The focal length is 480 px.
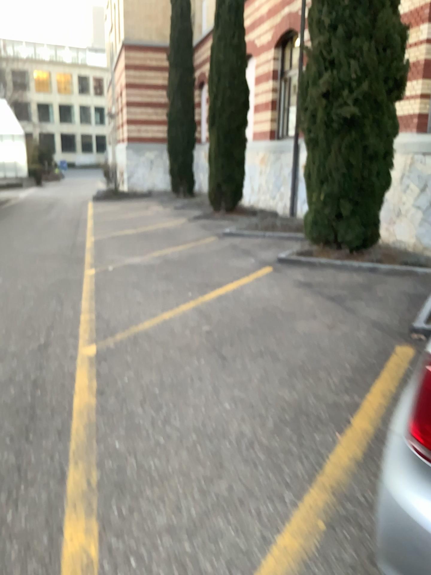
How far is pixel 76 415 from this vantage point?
297 cm

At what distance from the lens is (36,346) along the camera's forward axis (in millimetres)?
4172

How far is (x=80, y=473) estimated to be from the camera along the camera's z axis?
240 centimetres

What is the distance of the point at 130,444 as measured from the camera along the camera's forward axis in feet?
8.71

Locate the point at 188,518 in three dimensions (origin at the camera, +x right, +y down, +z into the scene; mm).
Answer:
(-113, 1034, 2105)

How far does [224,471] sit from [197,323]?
2.38 meters

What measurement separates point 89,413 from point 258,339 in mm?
1757

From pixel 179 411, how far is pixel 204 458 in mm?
530

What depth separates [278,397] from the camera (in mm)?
3188

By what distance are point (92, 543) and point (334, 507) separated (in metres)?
1.05

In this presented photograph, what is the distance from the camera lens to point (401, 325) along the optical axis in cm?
464

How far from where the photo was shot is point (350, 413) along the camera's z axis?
297cm

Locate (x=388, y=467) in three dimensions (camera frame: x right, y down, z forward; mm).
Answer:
(491, 526, 1368)

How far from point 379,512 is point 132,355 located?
9.19 feet

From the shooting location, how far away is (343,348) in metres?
4.09

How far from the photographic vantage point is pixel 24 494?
7.50 feet

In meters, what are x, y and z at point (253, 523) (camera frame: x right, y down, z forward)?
(0.17, 1.04, 2.08)

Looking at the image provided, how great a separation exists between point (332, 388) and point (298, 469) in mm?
976
